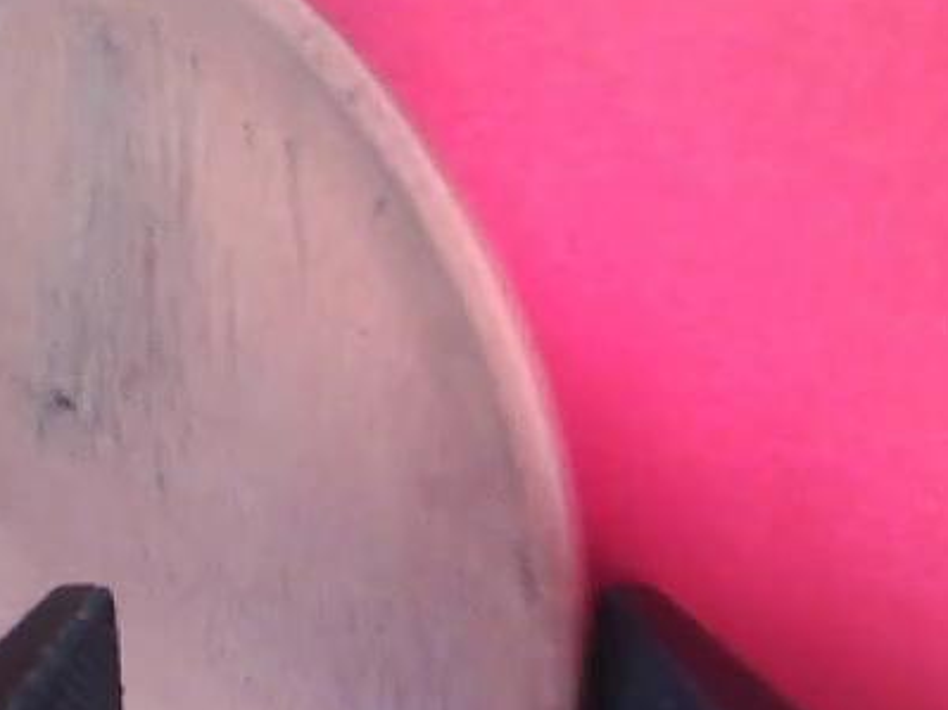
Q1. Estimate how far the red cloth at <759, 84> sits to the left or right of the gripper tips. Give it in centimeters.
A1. right by 3

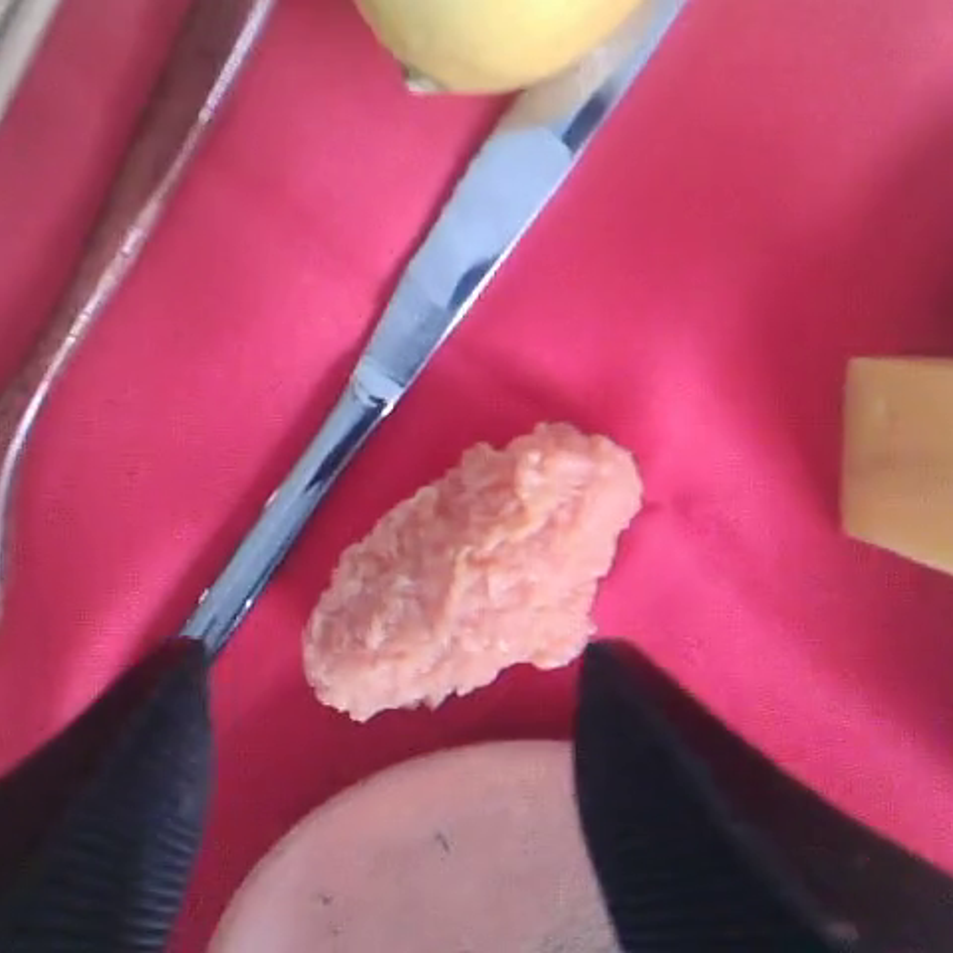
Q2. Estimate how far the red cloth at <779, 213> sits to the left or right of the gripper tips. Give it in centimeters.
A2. right by 7

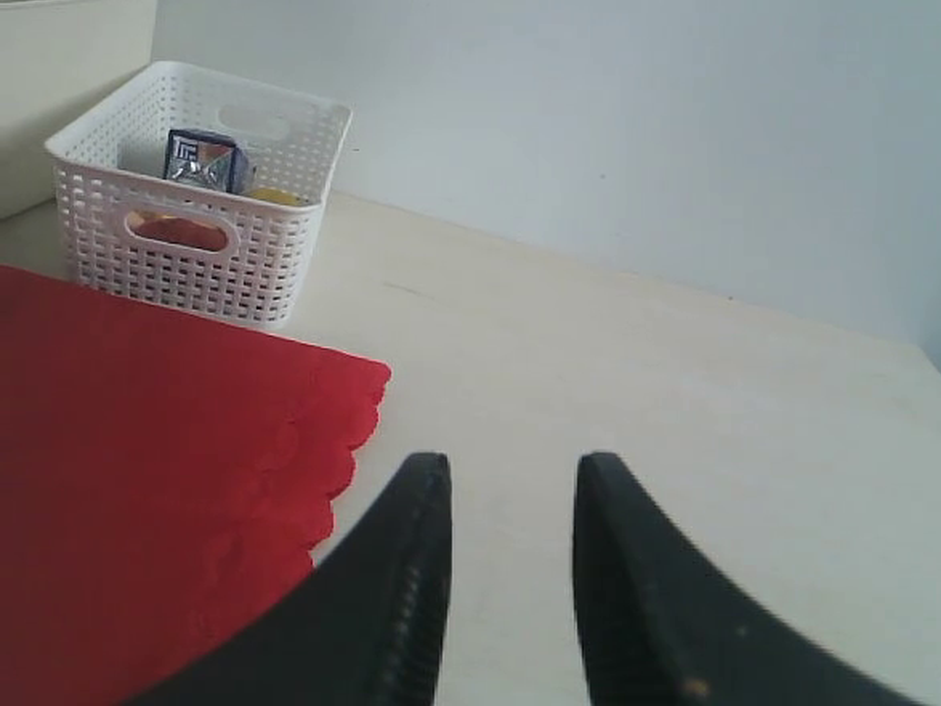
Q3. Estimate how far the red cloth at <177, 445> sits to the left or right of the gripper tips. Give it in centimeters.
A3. left by 16

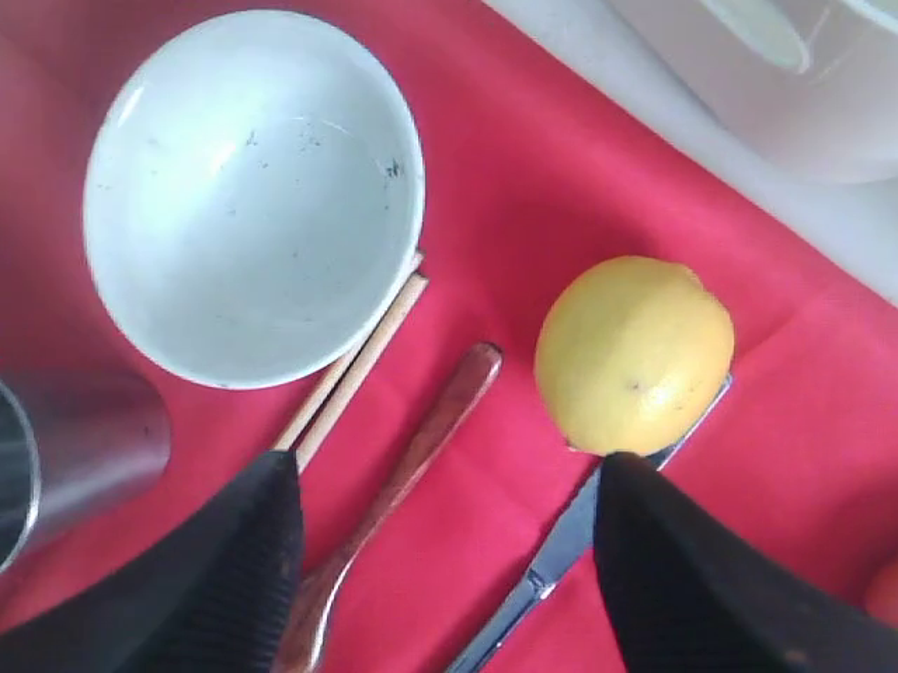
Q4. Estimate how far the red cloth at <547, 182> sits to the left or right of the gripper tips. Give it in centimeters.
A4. right by 4

